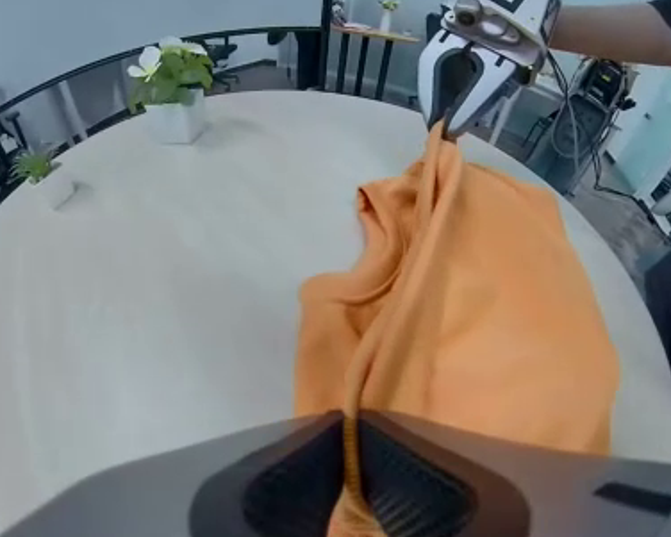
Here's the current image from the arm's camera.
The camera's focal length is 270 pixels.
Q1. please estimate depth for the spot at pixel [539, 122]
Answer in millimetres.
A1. 2309 millimetres

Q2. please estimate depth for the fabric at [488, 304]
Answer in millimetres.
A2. 191 millimetres

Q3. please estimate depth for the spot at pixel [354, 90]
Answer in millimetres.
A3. 2780 millimetres

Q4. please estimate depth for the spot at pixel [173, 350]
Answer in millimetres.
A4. 179 millimetres

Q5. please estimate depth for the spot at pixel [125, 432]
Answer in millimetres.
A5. 137 millimetres

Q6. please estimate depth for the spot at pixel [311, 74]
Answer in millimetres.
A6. 2525 millimetres

